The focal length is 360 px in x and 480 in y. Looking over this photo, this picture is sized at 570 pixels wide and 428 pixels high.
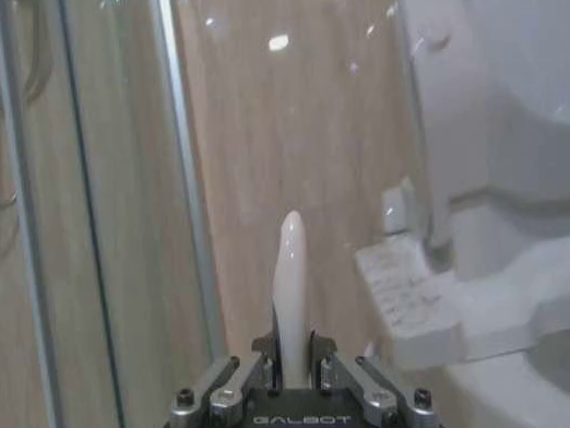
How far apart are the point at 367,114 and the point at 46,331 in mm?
614

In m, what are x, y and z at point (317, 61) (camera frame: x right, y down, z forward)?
(0.065, -0.231, 0.737)

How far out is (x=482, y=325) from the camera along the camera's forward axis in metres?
0.421

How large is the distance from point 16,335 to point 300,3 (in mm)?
944

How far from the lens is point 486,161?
18.07 inches

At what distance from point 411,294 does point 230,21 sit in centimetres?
58.5

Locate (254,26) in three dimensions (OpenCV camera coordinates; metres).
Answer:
(-0.063, -0.293, 0.759)

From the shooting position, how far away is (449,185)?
467 millimetres

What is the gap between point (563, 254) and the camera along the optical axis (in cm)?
46.2

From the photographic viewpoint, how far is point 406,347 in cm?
30.9

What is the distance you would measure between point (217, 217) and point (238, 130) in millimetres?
142

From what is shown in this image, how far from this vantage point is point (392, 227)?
64.1 centimetres

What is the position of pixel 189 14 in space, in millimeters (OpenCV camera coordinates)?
(-205, -319, 776)

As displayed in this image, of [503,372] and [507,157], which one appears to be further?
[507,157]

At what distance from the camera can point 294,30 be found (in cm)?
75.0

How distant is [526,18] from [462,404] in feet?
1.385

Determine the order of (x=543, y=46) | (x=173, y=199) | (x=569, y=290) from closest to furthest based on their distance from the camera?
(x=569, y=290) < (x=543, y=46) < (x=173, y=199)

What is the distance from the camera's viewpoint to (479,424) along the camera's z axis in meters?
0.359

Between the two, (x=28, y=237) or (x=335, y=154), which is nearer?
(x=28, y=237)

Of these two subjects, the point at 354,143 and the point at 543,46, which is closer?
the point at 543,46

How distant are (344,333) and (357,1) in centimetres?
51.1

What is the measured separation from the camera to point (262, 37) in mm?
755

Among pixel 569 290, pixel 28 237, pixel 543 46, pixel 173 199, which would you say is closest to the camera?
pixel 28 237
